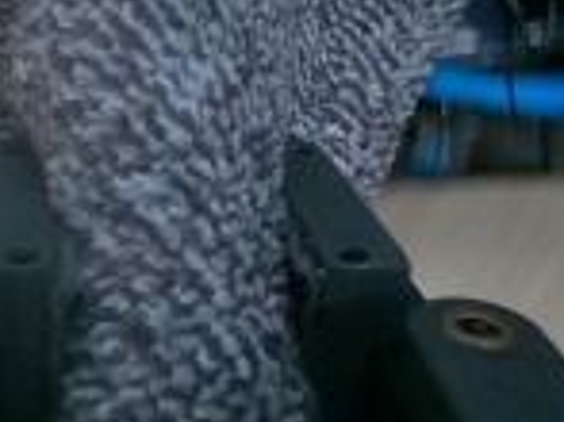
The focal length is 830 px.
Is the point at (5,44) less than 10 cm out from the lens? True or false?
True

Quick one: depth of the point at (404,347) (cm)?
7.7 cm

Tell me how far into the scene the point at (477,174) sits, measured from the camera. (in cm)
16.7 cm

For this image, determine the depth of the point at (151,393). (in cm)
7.4 cm

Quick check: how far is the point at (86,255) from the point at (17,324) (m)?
0.010 m

